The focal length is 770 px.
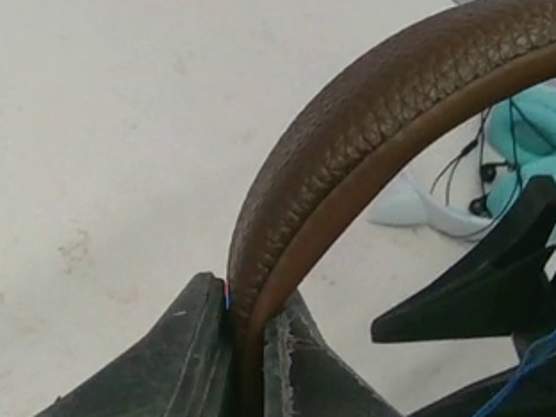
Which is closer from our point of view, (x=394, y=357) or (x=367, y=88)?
(x=367, y=88)

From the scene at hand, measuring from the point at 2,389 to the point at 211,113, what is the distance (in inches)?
11.46

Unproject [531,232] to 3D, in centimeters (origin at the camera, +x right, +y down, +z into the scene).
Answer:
(12.2, 1.1, 36.9)

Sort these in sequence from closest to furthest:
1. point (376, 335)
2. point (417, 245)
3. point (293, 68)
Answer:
point (376, 335) < point (417, 245) < point (293, 68)

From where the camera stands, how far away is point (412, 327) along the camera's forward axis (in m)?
0.41

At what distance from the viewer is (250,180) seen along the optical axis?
65.1 cm

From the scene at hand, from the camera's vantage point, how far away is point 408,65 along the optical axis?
114 mm

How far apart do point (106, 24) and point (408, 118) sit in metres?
0.63

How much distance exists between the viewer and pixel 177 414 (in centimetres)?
8.2

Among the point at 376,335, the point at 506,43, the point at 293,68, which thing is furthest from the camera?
the point at 293,68

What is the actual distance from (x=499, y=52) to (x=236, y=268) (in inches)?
1.99

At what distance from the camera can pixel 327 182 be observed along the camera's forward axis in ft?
0.37

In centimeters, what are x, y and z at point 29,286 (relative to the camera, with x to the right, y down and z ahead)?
(-17.7, 5.5, 54.9)

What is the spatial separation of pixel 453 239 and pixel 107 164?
0.999 ft

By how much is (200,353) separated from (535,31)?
2.61 inches

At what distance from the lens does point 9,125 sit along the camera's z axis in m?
0.61

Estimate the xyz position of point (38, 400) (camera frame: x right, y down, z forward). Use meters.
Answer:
(-0.159, 0.127, 0.511)

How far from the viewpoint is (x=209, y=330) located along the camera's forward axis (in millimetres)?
111

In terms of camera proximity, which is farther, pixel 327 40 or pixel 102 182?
pixel 327 40

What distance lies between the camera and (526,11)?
0.11 m

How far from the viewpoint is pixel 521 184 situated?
651mm

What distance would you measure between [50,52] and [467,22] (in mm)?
599

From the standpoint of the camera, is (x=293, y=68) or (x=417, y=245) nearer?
(x=417, y=245)
